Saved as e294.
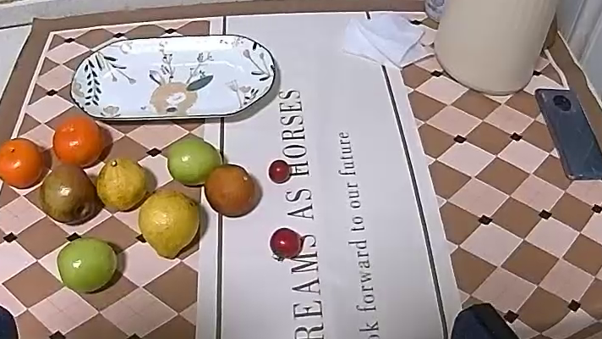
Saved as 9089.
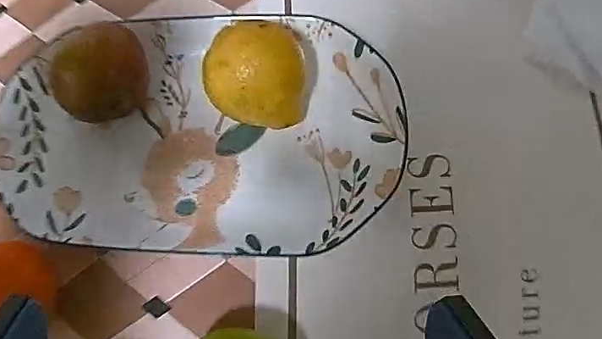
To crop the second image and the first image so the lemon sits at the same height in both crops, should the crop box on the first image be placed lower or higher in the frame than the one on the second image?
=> lower
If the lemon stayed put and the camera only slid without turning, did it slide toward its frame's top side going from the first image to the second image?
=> no
